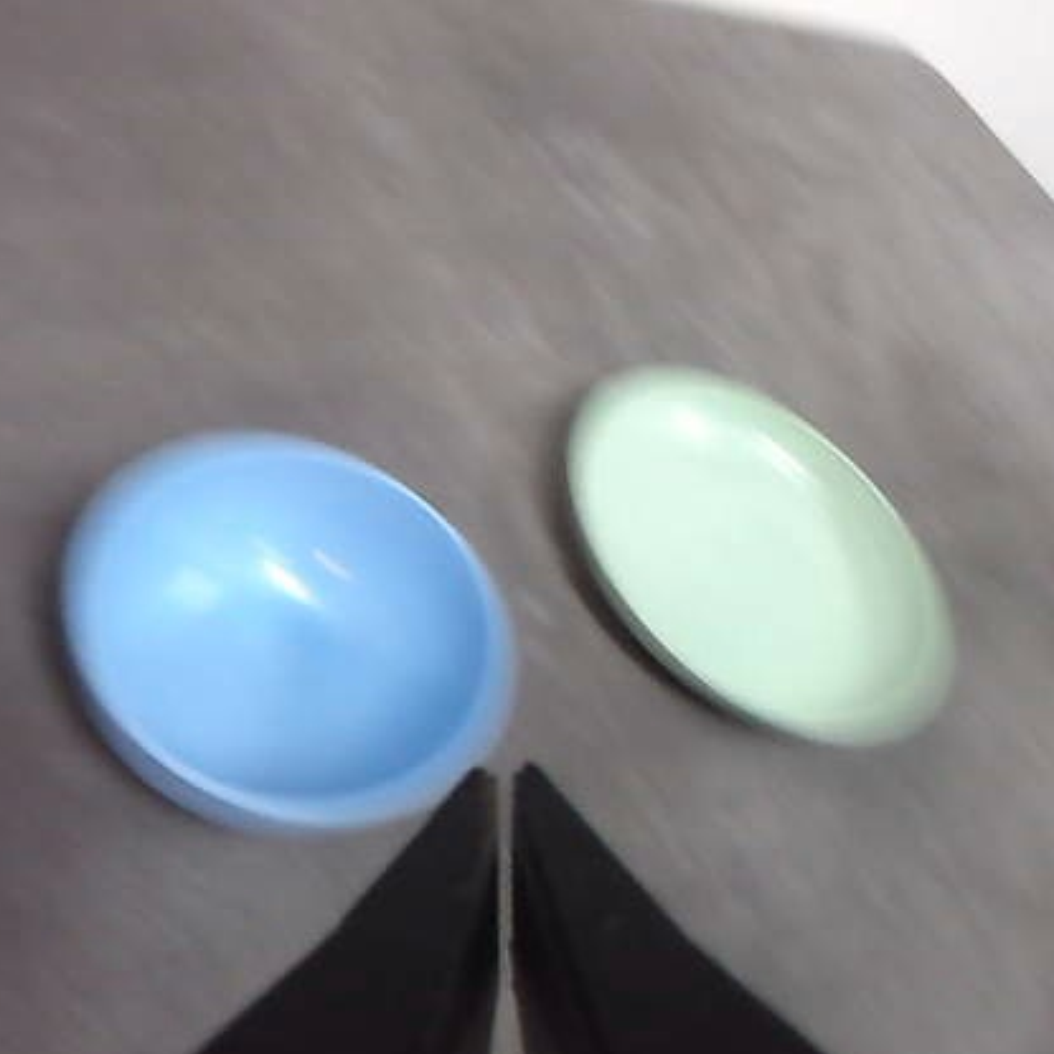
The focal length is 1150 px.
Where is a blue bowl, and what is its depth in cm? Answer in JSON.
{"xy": [293, 651], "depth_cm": 39.8}
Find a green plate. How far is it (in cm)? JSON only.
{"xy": [760, 567], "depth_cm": 55.1}
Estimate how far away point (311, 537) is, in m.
0.409
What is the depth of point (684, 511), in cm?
55.0
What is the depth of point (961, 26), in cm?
110.7
